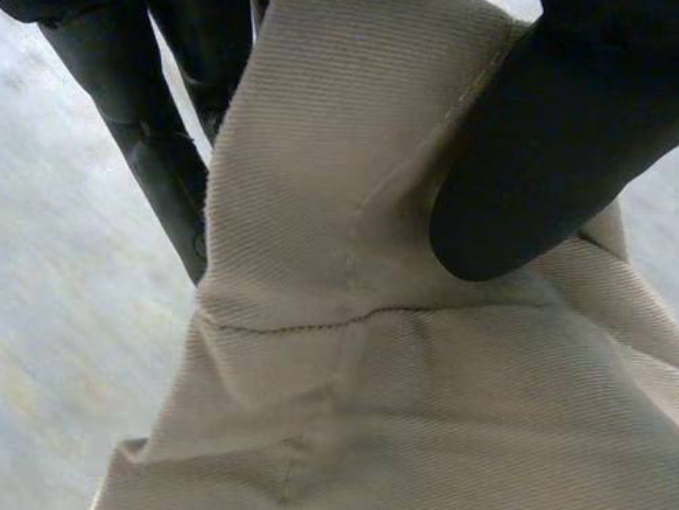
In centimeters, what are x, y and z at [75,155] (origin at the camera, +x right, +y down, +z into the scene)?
(-29.5, -11.1, 62.4)

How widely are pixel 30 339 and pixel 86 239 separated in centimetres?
11.7

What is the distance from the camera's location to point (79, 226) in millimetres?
601

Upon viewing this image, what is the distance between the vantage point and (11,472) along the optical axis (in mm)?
514

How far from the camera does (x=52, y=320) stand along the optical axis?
1.854 feet

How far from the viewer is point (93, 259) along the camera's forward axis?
0.593 m

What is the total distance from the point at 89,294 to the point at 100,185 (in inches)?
4.93

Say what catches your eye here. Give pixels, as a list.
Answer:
- tan shorts (383,404)

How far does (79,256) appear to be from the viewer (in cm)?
59.1

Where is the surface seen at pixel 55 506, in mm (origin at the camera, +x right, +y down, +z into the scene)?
(-271, 240, 511)

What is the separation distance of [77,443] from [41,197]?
26.5 cm

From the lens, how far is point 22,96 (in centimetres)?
63.2

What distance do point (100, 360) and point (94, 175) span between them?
208 mm

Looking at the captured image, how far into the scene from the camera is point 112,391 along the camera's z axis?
0.554m

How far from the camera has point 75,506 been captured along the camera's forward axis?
1.687 feet
